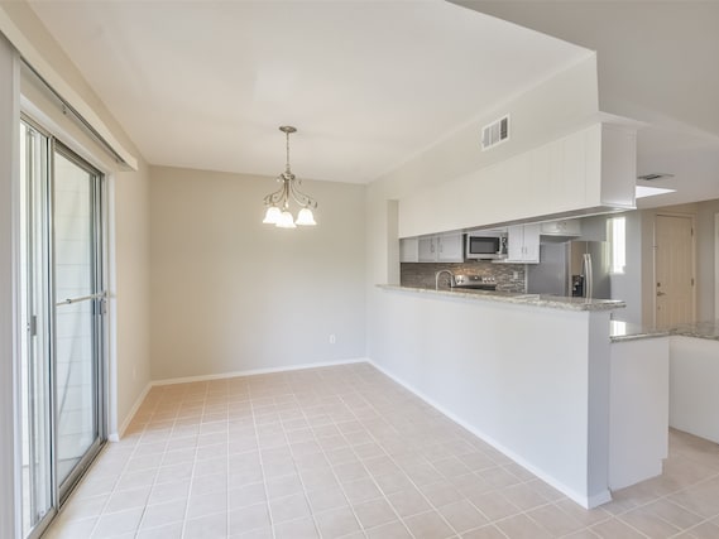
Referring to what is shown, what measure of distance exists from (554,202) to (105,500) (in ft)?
11.3

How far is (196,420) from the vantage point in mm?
3370

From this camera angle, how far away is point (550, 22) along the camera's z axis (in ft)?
6.04

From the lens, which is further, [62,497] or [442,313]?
[442,313]

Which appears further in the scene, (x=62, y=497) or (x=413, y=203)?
(x=413, y=203)

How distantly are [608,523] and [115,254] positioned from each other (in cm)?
389

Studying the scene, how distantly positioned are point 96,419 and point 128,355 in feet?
2.14

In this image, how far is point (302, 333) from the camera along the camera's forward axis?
4996 millimetres

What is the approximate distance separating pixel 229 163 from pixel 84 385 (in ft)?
8.83

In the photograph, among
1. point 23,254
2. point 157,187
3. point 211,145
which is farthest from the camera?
point 157,187

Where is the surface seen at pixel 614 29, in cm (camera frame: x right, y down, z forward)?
(151, -142, 203)

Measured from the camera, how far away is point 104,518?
2.08 metres

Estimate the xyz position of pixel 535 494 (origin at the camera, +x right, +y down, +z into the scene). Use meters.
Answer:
(1.10, 1.41, 2.17)

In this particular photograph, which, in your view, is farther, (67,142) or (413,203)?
(413,203)

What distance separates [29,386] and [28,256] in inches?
27.0

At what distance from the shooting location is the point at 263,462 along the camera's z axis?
8.61 ft

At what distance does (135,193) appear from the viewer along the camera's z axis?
3738 mm

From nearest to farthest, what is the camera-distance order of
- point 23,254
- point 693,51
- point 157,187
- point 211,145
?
point 23,254
point 693,51
point 211,145
point 157,187

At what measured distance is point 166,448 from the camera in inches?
113

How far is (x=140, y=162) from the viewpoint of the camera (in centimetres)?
398

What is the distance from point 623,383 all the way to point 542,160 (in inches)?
61.2

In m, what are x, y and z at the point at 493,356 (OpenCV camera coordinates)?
(1.08, 0.70, 2.81)

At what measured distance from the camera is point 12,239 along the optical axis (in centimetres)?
146
